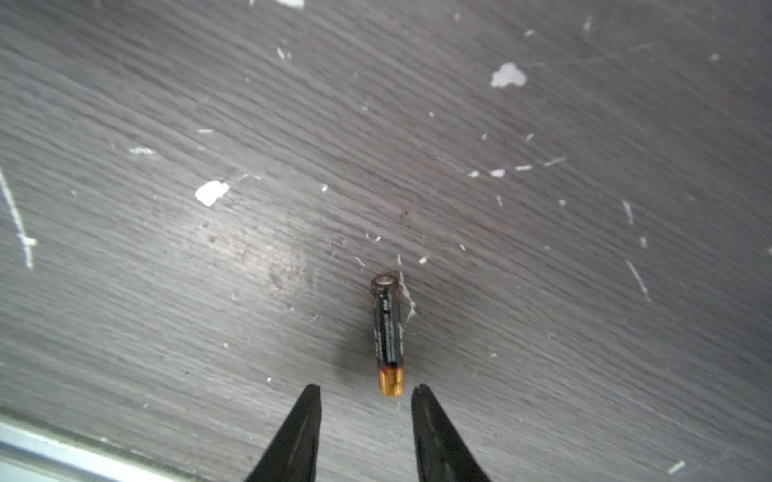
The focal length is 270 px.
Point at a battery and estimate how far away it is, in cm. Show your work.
Location: (384, 288)
Endpoints: (384, 274), (390, 396)
Span in pixels = sqrt((390 - 384)^2 + (396 - 274)^2) = 122 px
Physical span: about 4.6 cm
Depth = focal length * physical span / span in pixels = 270 * 4.6 / 122 = 10.2 cm
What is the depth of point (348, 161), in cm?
9.3
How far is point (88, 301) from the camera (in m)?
0.102
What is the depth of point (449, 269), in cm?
10.3
